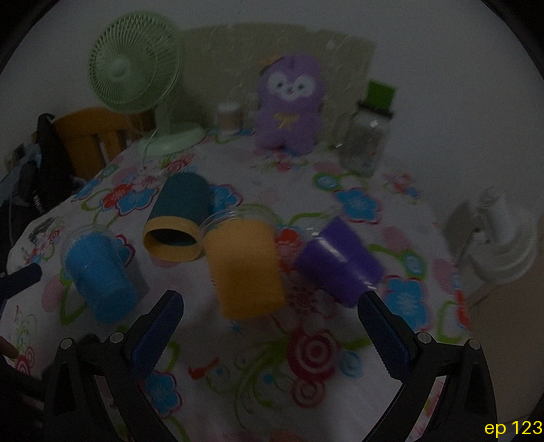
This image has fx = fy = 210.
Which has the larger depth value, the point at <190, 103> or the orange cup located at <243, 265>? The point at <190, 103>
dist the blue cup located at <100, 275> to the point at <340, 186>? 36.0 centimeters
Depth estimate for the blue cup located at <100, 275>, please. 13.8 centimeters
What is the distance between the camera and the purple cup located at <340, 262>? 17.1 centimeters
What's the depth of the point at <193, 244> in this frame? 23.0 centimeters
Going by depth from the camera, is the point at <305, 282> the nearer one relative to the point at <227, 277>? No
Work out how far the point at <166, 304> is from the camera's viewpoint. 9.2 centimeters
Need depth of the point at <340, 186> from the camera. 34.2 centimeters
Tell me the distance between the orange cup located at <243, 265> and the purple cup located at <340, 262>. 8.1 centimeters
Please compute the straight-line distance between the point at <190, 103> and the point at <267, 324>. 54.8 centimeters
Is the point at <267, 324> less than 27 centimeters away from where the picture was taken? Yes
